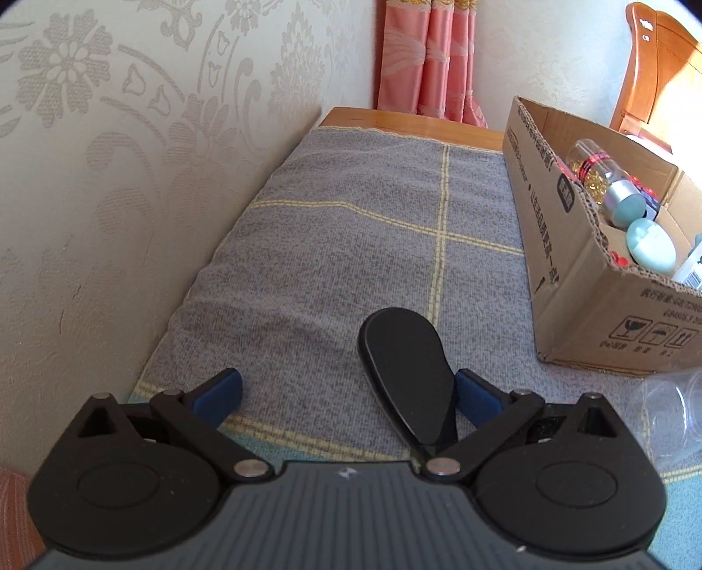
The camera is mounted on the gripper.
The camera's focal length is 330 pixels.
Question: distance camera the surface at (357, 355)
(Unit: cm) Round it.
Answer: roughly 16cm

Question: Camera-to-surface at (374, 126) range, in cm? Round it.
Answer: roughly 33cm

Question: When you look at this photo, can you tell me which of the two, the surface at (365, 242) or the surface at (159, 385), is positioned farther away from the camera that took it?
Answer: the surface at (365, 242)

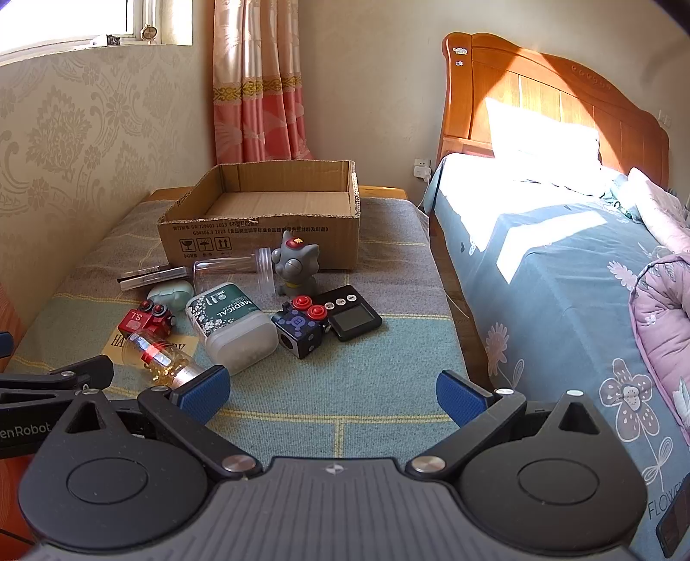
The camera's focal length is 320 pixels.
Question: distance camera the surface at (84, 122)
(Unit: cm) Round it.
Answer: roughly 37cm

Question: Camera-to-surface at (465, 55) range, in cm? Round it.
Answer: roughly 108cm

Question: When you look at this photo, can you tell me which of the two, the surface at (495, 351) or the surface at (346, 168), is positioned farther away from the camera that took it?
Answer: the surface at (495, 351)

